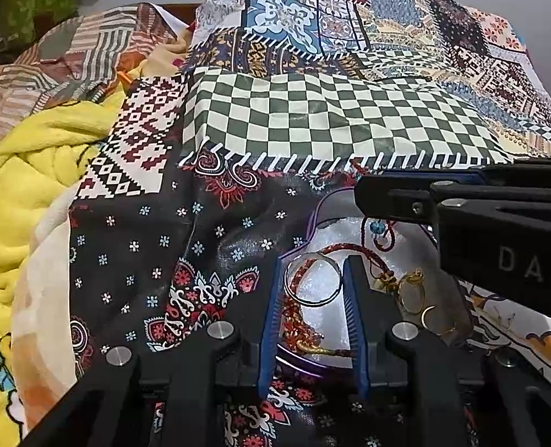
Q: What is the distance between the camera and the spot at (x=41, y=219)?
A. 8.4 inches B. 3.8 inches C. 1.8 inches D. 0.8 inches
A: A.
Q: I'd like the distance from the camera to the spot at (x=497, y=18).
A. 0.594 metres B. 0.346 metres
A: A.
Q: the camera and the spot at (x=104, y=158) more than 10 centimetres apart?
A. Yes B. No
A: A.
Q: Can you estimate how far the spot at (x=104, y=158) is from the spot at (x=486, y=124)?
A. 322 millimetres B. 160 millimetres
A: A.
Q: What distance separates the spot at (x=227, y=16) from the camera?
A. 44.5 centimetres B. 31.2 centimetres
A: A.
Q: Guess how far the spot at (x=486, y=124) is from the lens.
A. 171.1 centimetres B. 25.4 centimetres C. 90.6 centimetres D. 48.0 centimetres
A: B.
